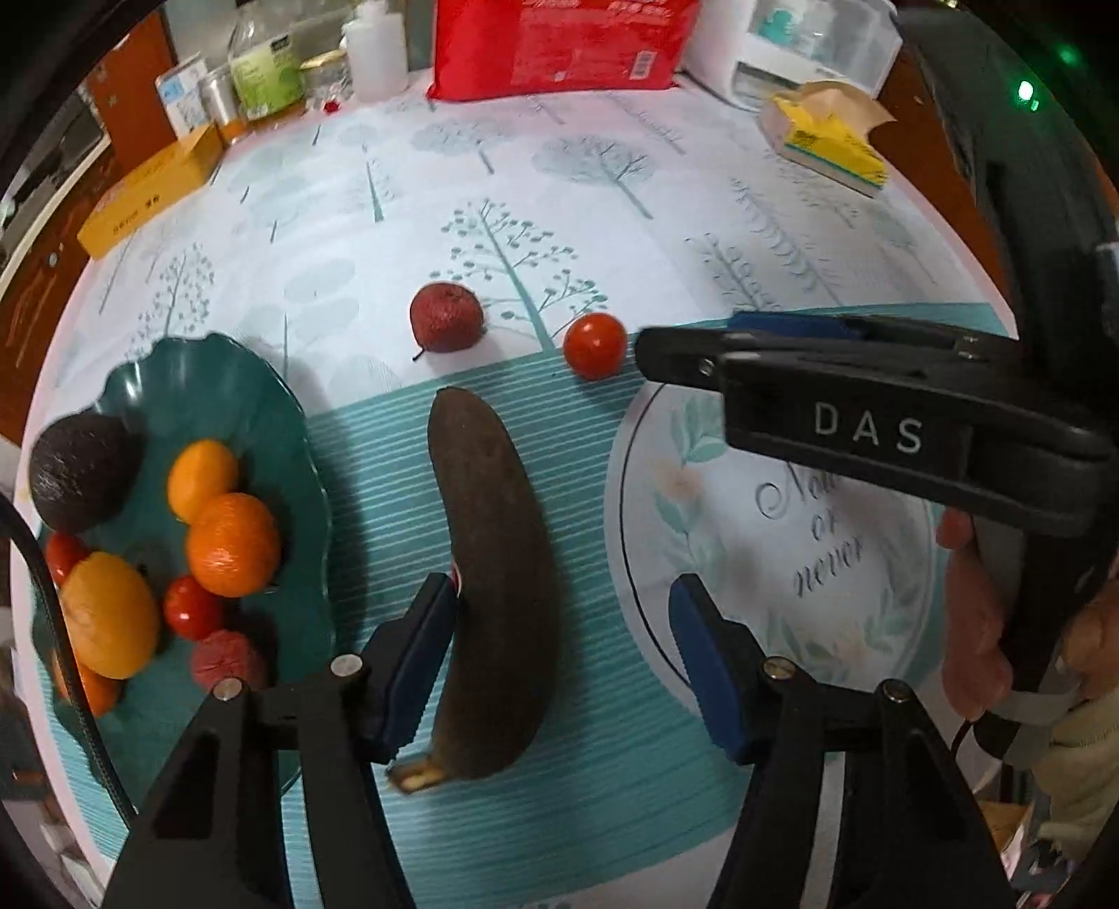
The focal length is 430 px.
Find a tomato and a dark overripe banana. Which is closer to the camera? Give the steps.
Tomato: at (595, 345), depth ~ 16.6 cm
Dark overripe banana: at (493, 588), depth ~ 12.3 cm
Comparison: 12.3 < 16.6
Answer: dark overripe banana
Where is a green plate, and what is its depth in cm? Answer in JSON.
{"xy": [280, 433], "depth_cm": 14.1}
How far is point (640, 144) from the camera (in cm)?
26.9
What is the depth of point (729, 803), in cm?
12.7
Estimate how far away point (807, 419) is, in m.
0.065
